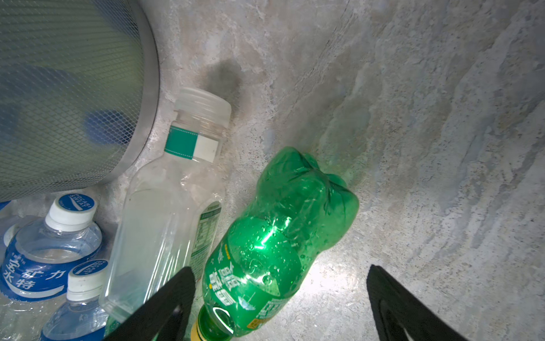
<question>In your own frame, how far and which ways do you need to move to touch the bottle at <299, 214>?</question>
<answer>Right: 12 millimeters, up: 21 millimeters and forward: 18 millimeters</answer>
